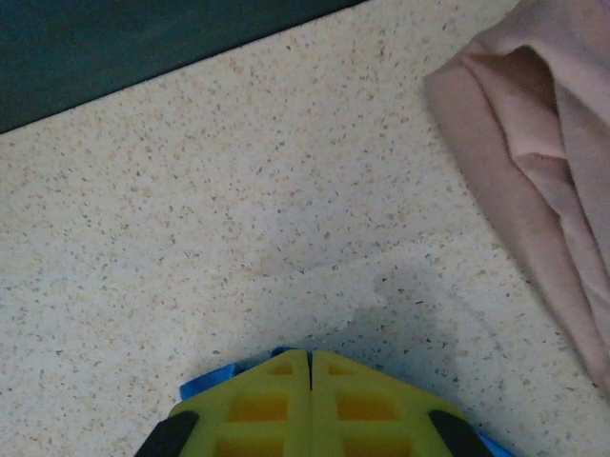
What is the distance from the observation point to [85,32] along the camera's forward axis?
0.671ft

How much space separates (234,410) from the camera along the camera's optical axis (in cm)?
7.1

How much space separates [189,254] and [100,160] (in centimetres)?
9.6

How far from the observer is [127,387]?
0.22m

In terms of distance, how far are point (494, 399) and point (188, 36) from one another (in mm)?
256

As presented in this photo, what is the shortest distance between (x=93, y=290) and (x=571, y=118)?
272 millimetres

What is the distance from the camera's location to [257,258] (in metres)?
0.21

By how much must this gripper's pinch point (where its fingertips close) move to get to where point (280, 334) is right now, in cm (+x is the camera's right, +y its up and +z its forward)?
(-1.5, -2.1, 10.9)

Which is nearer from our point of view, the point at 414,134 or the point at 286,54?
the point at 414,134

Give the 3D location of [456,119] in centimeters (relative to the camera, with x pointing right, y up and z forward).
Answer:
(7.4, 5.6, 18.4)

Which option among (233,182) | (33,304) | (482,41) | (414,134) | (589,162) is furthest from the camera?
(33,304)

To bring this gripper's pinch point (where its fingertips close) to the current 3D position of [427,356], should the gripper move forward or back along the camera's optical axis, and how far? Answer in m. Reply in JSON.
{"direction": "forward", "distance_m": 0.090}

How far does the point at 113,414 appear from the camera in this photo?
219 millimetres

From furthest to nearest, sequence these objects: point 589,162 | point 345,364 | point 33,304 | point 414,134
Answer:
1. point 33,304
2. point 414,134
3. point 589,162
4. point 345,364

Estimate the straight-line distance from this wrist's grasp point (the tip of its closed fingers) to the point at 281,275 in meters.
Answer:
0.12

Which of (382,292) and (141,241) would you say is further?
(141,241)

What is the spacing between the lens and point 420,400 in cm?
6.7

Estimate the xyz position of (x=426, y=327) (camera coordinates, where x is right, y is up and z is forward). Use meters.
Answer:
(0.060, -0.047, 0.185)

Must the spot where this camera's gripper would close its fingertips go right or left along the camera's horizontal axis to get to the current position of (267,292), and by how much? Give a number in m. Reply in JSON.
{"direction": "left", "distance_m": 0.023}

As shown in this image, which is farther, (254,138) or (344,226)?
(254,138)

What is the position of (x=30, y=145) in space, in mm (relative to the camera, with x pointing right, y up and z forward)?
(-200, 63, 267)

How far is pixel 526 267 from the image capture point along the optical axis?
174mm

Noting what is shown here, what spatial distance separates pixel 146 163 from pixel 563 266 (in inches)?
9.32

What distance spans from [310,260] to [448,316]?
7.6cm

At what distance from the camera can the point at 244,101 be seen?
0.23 meters

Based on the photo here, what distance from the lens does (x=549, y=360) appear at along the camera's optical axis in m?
0.17

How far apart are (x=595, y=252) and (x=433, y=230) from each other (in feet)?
0.22
